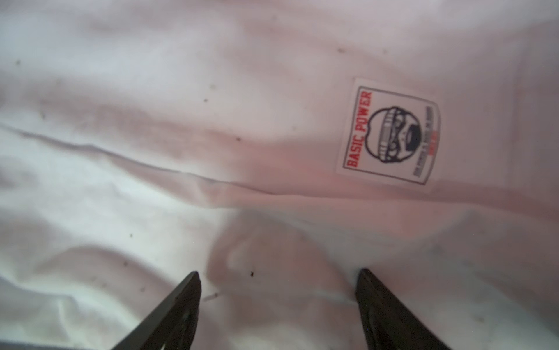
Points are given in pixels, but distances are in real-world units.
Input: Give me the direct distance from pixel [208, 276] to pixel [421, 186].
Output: 11.0 centimetres
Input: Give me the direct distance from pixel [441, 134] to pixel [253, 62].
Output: 9.3 centimetres
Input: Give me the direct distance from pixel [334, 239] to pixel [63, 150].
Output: 13.9 centimetres
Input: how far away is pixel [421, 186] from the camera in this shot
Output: 9.1 centimetres
